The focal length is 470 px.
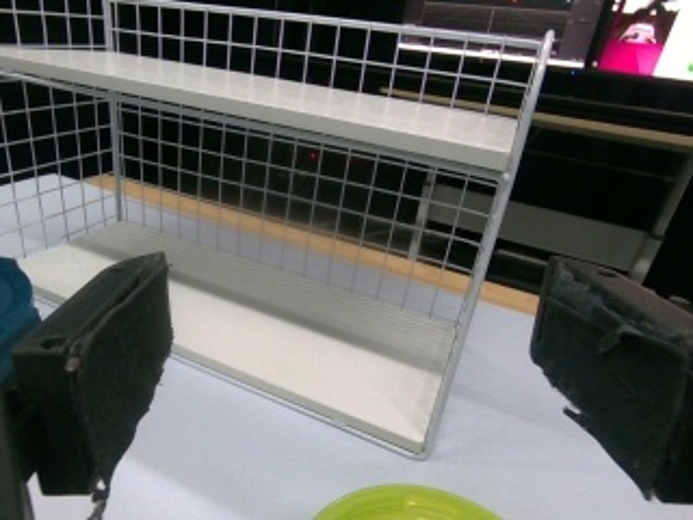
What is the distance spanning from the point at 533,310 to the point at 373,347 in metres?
0.232

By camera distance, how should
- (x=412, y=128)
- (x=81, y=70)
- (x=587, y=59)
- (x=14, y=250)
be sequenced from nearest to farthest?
1. (x=412, y=128)
2. (x=81, y=70)
3. (x=14, y=250)
4. (x=587, y=59)

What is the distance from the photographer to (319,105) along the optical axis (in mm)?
283

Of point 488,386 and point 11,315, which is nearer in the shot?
point 11,315

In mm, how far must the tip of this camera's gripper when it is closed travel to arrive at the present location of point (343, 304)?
326

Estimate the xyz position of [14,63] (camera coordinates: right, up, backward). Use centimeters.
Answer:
(-22.9, 13.5, -30.2)

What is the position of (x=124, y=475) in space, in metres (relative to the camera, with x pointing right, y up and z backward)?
(-0.126, -0.123, -0.256)

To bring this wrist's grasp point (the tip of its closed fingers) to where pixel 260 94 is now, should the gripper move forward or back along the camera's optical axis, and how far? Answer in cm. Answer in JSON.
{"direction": "forward", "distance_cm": 18.2}

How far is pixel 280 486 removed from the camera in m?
0.269

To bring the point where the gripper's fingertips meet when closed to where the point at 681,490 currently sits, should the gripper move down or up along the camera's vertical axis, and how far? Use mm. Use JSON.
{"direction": "down", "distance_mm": 26}

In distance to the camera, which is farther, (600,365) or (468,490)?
(468,490)

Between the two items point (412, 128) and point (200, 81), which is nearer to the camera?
point (412, 128)

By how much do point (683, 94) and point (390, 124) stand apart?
164.6cm

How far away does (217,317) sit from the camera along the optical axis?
386 mm

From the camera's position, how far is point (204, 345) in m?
0.351

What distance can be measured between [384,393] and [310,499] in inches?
3.74

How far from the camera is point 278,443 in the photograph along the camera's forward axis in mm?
298

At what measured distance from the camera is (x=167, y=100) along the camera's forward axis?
27.2cm

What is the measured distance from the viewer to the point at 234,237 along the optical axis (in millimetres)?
561

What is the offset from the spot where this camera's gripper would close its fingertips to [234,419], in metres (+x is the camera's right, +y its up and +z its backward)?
(-0.073, -0.100, -0.196)

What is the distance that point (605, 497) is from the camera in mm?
307

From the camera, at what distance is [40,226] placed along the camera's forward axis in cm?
51.2

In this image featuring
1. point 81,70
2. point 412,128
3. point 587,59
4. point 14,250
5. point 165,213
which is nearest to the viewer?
point 412,128

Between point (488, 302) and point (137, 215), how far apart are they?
1.397ft

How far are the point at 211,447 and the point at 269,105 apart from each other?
0.207 meters

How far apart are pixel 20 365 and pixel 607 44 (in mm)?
1843

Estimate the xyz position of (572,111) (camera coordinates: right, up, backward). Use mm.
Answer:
(558, 369, -1218)
